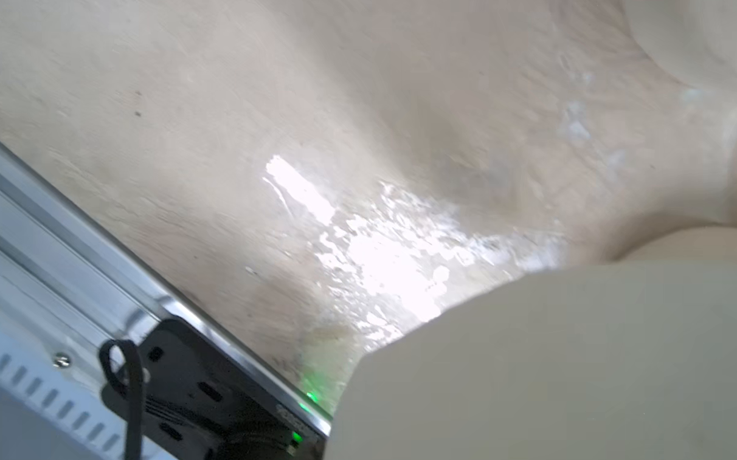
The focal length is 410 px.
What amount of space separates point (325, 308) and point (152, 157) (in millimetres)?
105

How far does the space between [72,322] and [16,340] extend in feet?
0.12

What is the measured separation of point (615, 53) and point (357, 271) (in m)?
0.14

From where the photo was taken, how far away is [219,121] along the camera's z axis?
0.18 meters

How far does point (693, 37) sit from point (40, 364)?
1.092 feet

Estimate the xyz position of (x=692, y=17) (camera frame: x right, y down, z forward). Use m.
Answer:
(0.100, -0.061, 0.124)

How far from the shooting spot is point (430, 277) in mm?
200

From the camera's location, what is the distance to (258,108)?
7.03 inches

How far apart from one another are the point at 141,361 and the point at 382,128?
171mm

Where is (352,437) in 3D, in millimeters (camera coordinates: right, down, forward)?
(-3, 33, 69)

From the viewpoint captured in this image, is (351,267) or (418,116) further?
(351,267)

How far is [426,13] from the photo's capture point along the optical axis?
0.16 m

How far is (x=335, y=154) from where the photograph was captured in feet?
0.60

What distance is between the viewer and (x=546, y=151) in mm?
175

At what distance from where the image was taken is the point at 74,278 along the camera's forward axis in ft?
0.70

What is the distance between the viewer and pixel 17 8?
171 millimetres

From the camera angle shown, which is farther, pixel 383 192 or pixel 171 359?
pixel 171 359

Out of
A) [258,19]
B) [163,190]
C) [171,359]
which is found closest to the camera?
[258,19]

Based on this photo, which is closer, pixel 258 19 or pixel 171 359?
pixel 258 19

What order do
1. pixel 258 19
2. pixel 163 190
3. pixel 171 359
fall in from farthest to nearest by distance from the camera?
1. pixel 171 359
2. pixel 163 190
3. pixel 258 19

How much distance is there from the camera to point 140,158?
0.623 ft

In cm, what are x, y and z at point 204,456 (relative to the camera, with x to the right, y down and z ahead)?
(-9.4, 12.2, 23.6)

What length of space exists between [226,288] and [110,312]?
6.6 cm
